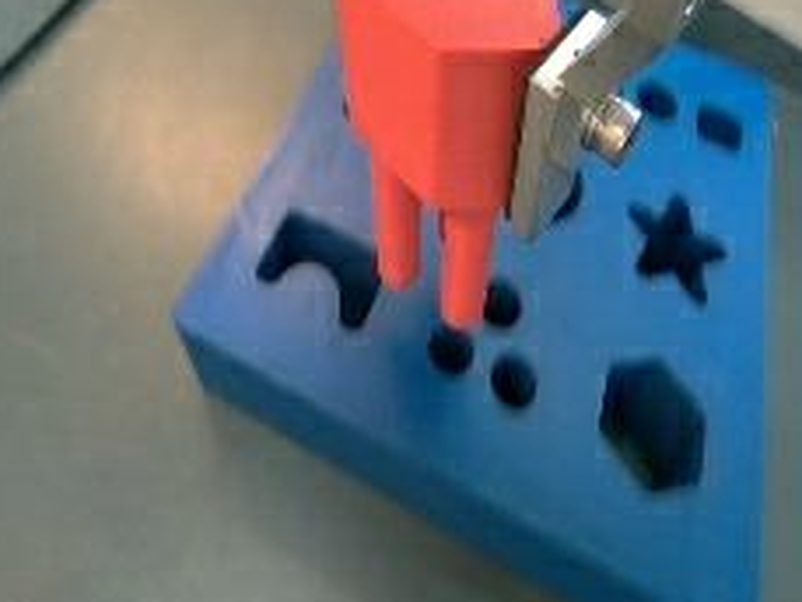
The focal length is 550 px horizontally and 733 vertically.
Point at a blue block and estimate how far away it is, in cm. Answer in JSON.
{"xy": [558, 463], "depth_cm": 20.2}
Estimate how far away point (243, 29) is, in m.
0.373
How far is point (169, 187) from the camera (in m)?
0.310
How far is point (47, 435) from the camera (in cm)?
24.4
